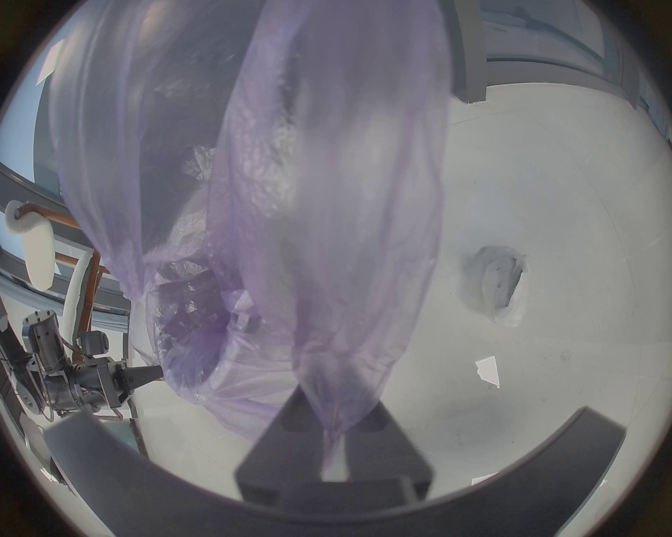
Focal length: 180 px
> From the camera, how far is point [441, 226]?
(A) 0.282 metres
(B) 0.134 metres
A
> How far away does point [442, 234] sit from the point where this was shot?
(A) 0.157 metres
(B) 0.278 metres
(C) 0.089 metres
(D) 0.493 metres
B
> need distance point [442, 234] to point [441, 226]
0.015 metres
